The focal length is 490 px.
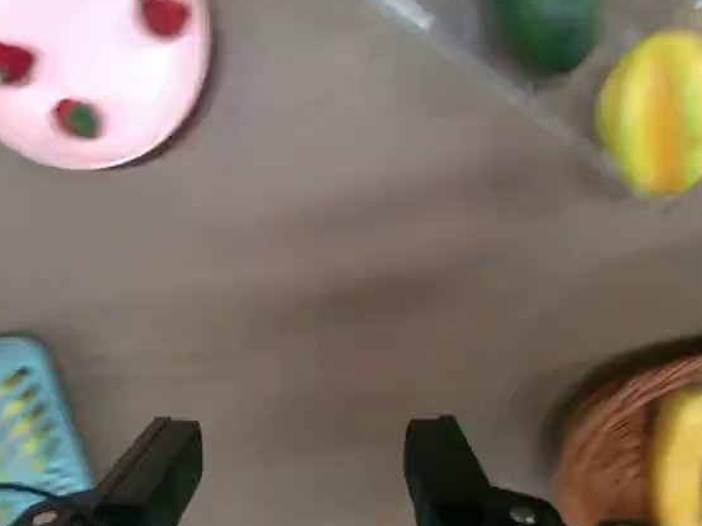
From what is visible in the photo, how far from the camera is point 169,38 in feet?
1.194

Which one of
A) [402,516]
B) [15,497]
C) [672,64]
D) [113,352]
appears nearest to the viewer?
[672,64]

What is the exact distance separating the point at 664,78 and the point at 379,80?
7.47 inches

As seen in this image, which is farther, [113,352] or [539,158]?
[113,352]

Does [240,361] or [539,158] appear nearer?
[539,158]

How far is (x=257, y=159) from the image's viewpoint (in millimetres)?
400

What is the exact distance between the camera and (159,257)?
0.422 meters

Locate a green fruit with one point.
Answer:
(546, 12)

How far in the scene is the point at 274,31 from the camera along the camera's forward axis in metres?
0.375

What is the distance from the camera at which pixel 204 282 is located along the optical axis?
1.405 feet

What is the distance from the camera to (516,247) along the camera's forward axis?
422mm

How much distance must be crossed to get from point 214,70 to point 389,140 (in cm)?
14.8

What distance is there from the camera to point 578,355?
0.450 metres

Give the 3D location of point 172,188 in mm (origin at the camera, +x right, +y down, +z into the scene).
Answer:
(-149, -62, 406)

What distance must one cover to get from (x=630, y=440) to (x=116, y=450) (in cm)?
49.3

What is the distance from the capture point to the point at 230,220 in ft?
1.358

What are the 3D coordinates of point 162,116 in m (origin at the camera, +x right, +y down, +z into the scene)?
(-0.147, -0.114, 0.378)

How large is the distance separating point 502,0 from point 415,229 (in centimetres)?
17.8
